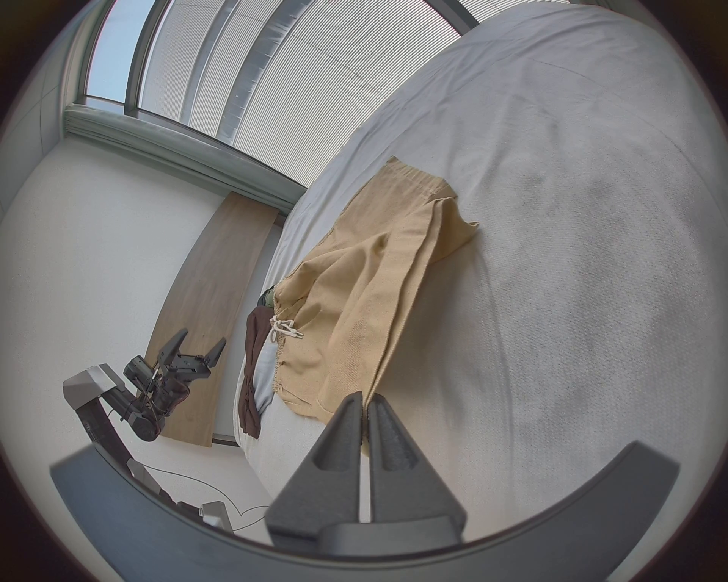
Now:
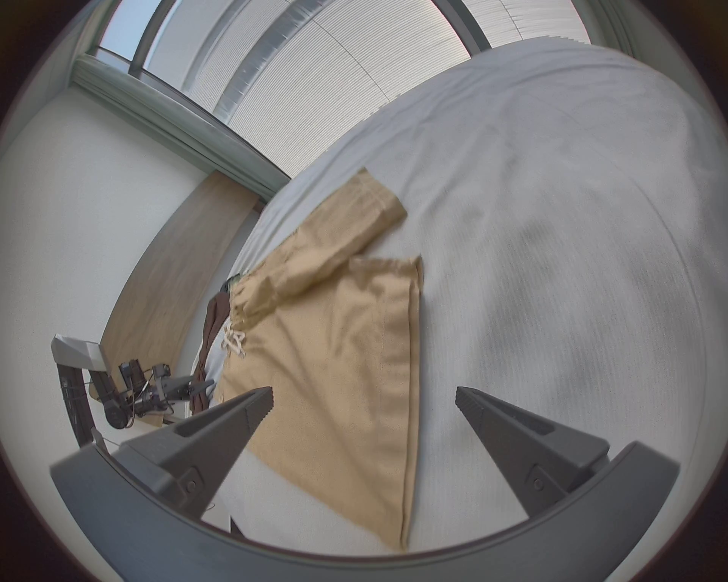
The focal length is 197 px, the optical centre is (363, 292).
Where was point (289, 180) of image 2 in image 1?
[306, 189]
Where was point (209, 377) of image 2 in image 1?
[259, 393]
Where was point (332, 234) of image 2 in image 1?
[375, 227]
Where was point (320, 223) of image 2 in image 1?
[357, 219]
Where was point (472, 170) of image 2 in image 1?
[515, 139]
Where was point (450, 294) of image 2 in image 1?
[534, 261]
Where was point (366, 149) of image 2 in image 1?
[386, 141]
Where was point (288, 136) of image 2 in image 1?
[297, 147]
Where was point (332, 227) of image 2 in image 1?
[373, 220]
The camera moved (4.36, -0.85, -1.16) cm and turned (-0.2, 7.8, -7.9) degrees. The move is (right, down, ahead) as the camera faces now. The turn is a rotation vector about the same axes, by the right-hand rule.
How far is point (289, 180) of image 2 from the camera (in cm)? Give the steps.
Same point in image 1: (306, 189)
Lens distortion: too large to triangulate
Estimated depth ≈ 118.3 cm
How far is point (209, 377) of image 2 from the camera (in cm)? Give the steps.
Same point in image 1: (259, 393)
Lens distortion: too large to triangulate
Estimated depth ≈ 41.6 cm
